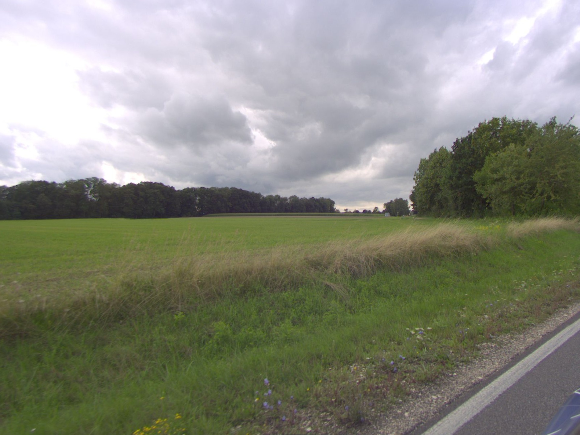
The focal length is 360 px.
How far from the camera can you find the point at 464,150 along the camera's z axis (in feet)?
131

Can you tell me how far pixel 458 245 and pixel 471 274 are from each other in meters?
1.54

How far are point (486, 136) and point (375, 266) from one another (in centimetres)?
3516

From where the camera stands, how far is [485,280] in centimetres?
846

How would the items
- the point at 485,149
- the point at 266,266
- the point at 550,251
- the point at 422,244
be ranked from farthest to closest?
the point at 485,149 → the point at 550,251 → the point at 422,244 → the point at 266,266

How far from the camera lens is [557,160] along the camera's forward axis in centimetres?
2672

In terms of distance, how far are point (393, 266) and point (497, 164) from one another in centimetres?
2865

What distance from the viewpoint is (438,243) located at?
1021 centimetres

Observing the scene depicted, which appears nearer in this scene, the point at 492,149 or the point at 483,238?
the point at 483,238

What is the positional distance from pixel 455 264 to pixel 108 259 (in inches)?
383

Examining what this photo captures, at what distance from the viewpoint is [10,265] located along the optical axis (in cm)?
932

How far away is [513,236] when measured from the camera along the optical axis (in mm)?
13686

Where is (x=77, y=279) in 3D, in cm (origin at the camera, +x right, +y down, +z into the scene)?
(-401, 113, 689)

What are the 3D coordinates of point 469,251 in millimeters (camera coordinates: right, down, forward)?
(5461, 978, 10810)

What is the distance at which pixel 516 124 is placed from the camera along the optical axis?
3894 centimetres

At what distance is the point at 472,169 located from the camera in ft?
131

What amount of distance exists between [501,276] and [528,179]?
22.2m

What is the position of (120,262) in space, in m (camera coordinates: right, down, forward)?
(-4.50, 1.16, 9.67)

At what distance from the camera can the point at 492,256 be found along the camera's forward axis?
1096 centimetres

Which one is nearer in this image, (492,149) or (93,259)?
(93,259)

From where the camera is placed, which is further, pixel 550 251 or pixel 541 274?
pixel 550 251

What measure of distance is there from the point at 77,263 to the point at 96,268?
4.72 ft

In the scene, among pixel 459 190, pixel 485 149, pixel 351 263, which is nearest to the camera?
pixel 351 263
